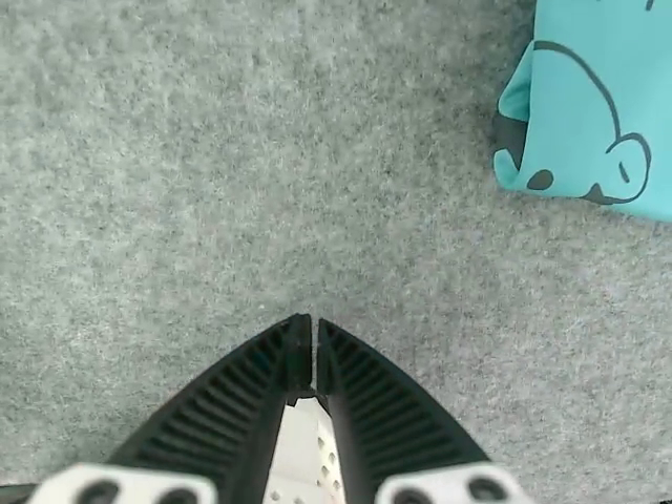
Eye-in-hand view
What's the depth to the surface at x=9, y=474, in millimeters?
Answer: about 255 millimeters
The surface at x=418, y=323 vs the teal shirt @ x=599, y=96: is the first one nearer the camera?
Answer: no
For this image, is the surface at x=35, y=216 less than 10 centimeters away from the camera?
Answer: no
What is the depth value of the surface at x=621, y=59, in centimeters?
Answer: about 17.6 centimeters
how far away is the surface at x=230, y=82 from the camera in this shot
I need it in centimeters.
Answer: about 19.8 centimeters
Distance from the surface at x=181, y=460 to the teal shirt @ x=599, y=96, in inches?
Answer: about 7.2 inches
